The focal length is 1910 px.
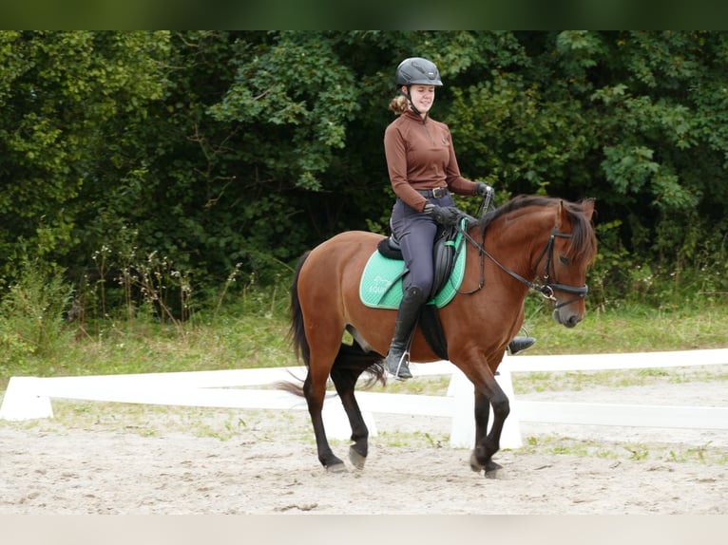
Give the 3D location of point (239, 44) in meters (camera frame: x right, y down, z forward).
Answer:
(-2.09, -3.81, 31.92)

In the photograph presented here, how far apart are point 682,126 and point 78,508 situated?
20719 millimetres

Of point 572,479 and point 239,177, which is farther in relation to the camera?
point 239,177

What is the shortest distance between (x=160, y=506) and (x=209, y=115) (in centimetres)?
2358

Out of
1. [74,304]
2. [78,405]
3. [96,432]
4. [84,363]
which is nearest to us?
[96,432]

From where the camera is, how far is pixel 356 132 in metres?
33.7

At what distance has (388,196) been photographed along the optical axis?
110 ft

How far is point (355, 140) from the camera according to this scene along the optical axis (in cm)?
3412

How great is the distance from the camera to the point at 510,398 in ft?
44.2

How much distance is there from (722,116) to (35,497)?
68.6 feet

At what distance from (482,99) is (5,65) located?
7.90 m

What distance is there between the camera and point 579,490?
1089cm

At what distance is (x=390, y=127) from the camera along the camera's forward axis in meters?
12.1

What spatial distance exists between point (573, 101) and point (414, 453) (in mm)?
18653

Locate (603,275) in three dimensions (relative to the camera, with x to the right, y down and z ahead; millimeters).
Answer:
(3779, 53, 30234)

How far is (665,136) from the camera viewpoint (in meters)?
30.7

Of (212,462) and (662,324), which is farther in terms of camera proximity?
(662,324)

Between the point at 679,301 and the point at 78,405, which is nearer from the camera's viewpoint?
the point at 78,405

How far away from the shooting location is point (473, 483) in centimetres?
1158

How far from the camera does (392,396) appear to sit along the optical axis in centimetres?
1436

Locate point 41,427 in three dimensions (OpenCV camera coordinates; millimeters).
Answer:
(-2718, 1309, 16109)

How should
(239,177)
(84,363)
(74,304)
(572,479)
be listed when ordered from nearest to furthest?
(572,479)
(84,363)
(74,304)
(239,177)

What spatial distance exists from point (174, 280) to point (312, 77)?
13.7 feet
